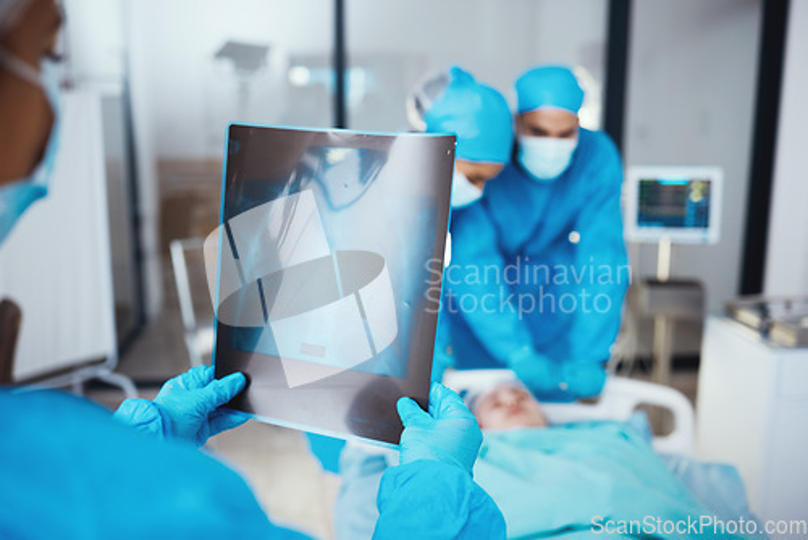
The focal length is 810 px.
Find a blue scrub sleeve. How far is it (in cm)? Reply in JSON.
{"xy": [600, 261], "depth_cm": 178.2}
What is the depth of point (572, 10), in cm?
313.8
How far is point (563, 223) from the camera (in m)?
1.82
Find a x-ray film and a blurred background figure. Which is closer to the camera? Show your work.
X-ray film: pixel (328, 274), depth ≈ 114.4 cm
Blurred background figure: pixel (545, 251), depth ≈ 187.0 cm
Depths: 114.4 < 187.0
Answer: x-ray film
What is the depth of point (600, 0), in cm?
312.9
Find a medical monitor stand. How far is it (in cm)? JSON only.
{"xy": [668, 225], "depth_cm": 255.3}
